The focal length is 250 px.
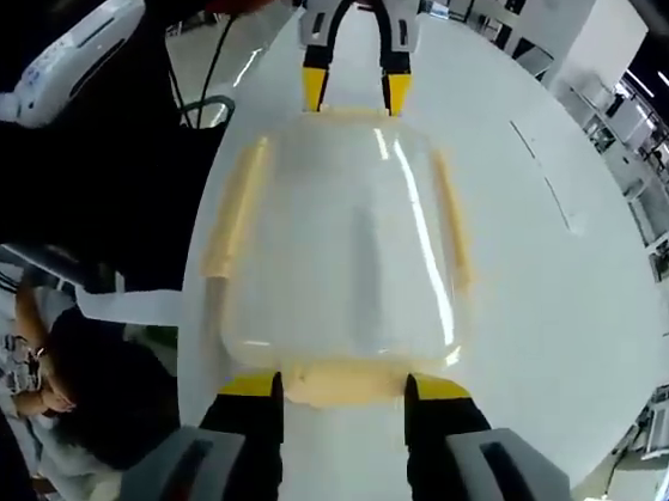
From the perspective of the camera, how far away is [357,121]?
22.6 centimetres

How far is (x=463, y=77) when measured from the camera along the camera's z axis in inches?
19.86

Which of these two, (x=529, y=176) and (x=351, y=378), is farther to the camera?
(x=529, y=176)

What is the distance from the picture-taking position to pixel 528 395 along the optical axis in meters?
0.19

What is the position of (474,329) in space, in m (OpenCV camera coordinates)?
(0.145, 0.081, 0.224)

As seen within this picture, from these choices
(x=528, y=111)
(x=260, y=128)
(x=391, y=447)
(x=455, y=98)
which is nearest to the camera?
(x=391, y=447)

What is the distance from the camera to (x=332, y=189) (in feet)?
0.71

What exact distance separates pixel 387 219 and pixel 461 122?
33.4cm

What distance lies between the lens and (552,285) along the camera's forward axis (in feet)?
0.83

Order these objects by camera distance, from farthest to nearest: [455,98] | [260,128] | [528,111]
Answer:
[528,111]
[455,98]
[260,128]

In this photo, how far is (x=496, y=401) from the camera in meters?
0.19

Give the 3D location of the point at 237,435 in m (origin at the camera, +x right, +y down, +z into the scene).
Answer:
(-0.029, 0.052, 0.054)

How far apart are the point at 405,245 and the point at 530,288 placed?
0.666 ft

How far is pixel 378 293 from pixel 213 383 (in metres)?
0.17

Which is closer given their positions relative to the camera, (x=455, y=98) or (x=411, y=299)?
(x=411, y=299)

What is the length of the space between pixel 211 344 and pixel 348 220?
0.17 meters

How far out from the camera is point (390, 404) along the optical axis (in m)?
0.19

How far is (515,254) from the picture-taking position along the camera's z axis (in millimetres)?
268

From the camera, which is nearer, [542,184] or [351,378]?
[351,378]

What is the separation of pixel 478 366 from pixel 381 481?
151mm

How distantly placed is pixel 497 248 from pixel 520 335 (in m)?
0.11

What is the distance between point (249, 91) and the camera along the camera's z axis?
0.39 metres

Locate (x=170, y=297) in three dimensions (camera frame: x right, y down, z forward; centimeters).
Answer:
(-23.5, 6.2, 30.1)
